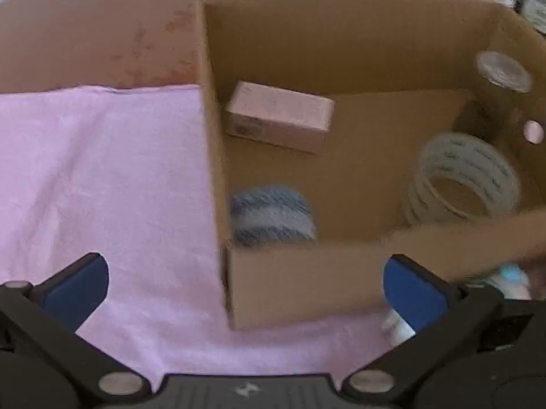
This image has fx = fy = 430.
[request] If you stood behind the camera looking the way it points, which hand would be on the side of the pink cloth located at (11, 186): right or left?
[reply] Left
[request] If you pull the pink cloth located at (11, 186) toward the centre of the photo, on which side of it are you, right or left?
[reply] Right
